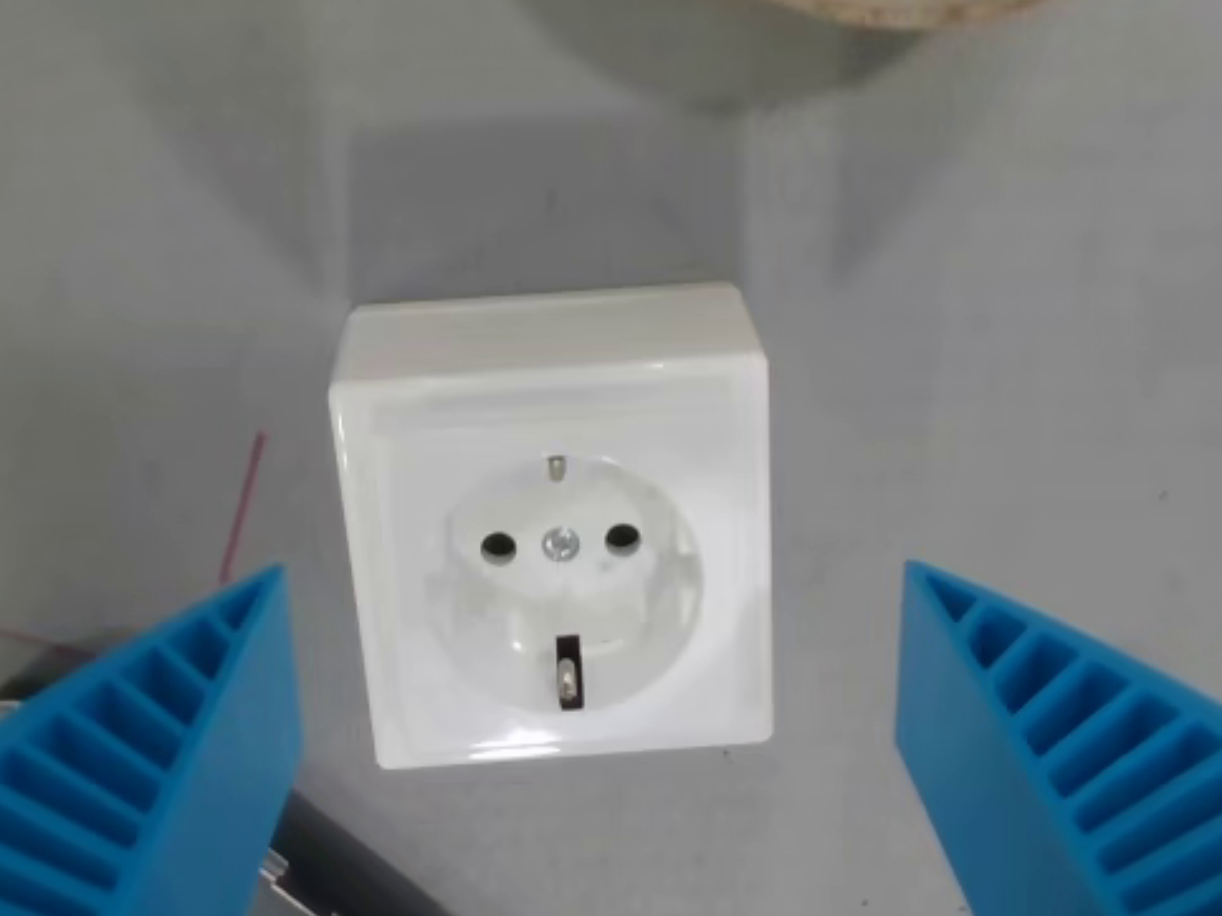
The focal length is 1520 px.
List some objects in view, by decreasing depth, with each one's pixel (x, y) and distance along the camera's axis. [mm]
- metal screw: [562, 542], 234 mm
- white power socket: [557, 507], 230 mm

